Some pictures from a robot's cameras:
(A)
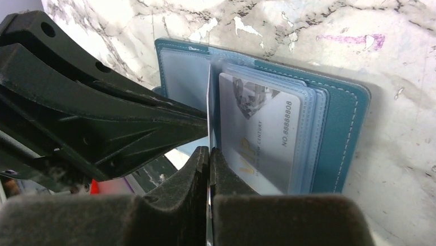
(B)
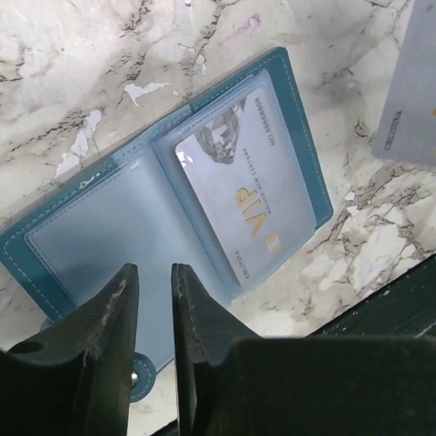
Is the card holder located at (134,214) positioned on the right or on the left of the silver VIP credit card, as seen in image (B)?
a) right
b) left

b

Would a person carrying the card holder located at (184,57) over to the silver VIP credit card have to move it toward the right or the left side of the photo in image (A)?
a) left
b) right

b

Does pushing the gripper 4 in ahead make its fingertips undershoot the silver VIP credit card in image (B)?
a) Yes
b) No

b

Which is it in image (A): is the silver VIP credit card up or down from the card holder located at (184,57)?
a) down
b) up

a

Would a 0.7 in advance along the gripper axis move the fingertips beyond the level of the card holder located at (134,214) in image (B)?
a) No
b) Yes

a

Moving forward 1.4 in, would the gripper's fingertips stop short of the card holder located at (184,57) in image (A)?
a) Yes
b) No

a

